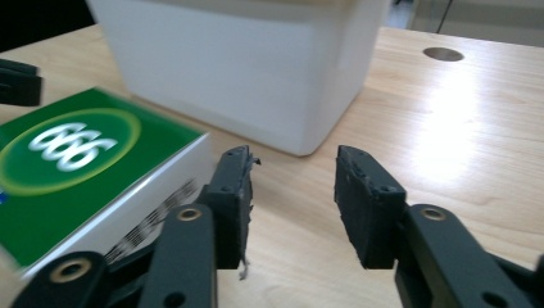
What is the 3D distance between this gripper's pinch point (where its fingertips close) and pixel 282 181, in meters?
0.090

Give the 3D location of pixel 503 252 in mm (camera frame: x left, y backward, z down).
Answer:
(-132, -157, 56)

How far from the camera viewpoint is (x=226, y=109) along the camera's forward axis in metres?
0.226

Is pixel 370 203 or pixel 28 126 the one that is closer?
pixel 370 203

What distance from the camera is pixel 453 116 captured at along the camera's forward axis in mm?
262

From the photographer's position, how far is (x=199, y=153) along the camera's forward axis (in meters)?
0.124

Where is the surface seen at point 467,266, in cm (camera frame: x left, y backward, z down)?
(-3.7, -5.2, 2.1)

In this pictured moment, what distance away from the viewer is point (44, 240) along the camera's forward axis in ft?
0.276

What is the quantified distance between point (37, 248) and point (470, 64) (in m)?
0.438

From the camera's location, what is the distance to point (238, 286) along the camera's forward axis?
0.145 m

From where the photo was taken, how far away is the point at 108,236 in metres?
0.095

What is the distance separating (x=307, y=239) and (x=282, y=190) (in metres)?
0.041

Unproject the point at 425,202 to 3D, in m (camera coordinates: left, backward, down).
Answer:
(-0.103, -0.185, 0.032)

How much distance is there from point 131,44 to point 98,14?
35mm

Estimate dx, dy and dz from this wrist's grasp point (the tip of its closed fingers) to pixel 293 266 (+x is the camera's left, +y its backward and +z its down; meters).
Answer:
(-0.003, -0.041, 0.055)

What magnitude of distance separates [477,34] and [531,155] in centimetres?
131.1

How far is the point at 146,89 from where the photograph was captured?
10.63 inches

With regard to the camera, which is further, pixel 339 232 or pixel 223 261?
pixel 339 232

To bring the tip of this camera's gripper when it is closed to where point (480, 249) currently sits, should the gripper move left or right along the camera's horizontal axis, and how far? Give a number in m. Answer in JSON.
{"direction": "right", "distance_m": 0.034}

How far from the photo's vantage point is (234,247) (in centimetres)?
7.6

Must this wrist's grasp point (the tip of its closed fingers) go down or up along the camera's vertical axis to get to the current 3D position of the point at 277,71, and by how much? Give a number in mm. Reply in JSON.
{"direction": "up", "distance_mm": 59}

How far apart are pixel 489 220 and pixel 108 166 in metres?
0.214

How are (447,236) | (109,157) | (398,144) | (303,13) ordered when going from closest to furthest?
(447,236) < (109,157) < (303,13) < (398,144)

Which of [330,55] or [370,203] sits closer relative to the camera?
[370,203]

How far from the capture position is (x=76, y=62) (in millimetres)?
374

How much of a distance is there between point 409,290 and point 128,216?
9.1cm

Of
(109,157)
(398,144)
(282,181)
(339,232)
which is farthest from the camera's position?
(398,144)
